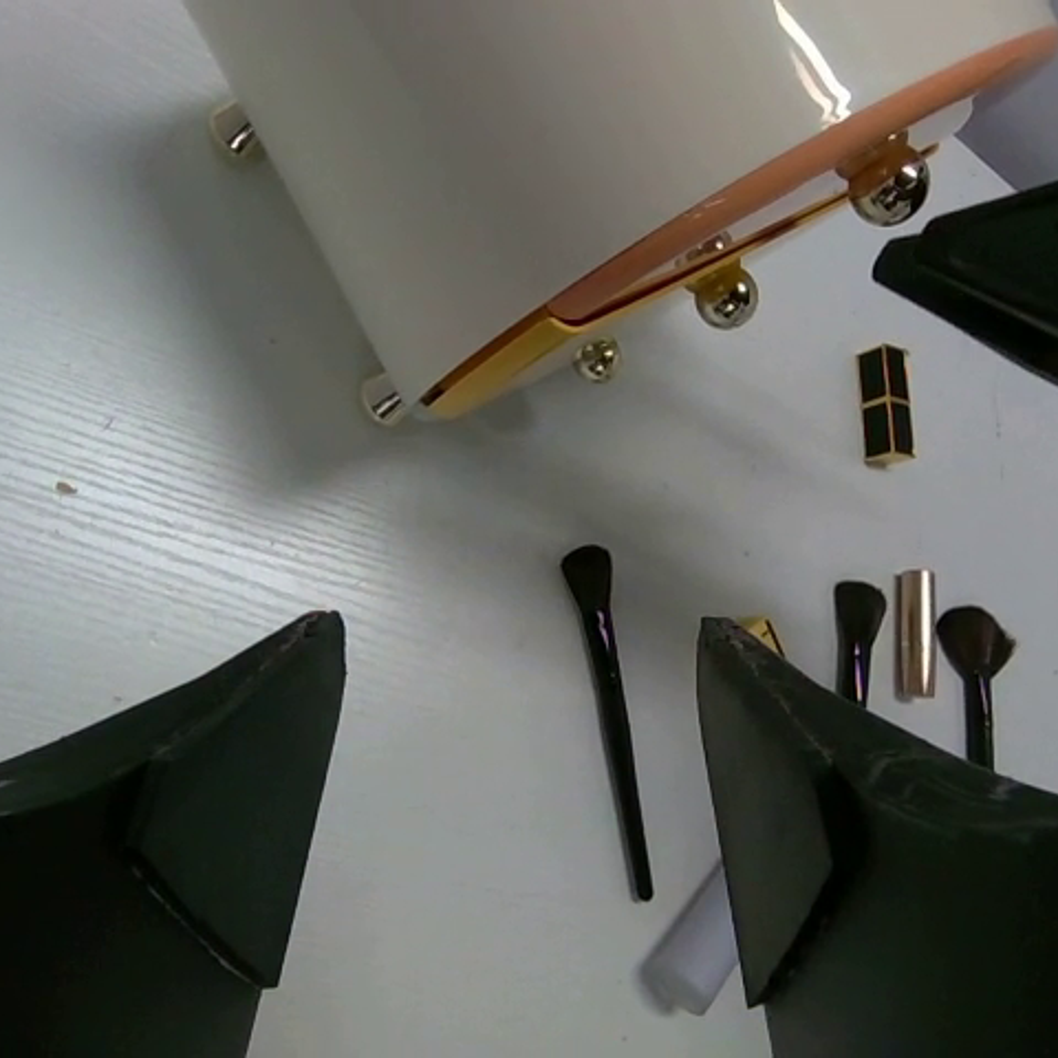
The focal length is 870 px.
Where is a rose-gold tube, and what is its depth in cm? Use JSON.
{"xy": [920, 583], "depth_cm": 54.6}
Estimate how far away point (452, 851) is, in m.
0.372
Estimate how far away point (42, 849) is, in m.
0.064
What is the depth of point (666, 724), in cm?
44.3
